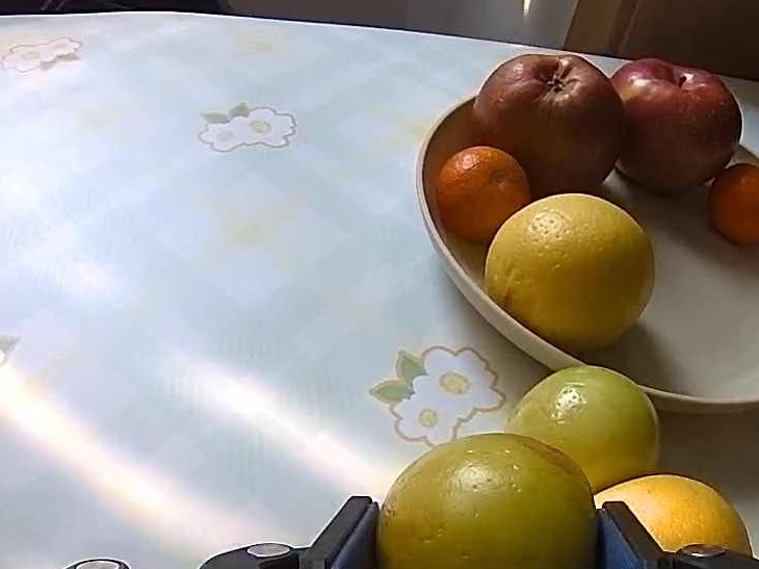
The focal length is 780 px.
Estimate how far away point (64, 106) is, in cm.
32.1
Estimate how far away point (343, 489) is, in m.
0.233
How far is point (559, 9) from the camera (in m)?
0.598
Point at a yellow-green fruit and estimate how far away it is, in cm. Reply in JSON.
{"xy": [488, 526], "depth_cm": 12.4}
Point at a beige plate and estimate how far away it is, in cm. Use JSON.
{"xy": [736, 329], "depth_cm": 32.0}
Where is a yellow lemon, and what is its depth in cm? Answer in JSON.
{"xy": [569, 263], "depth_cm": 24.9}
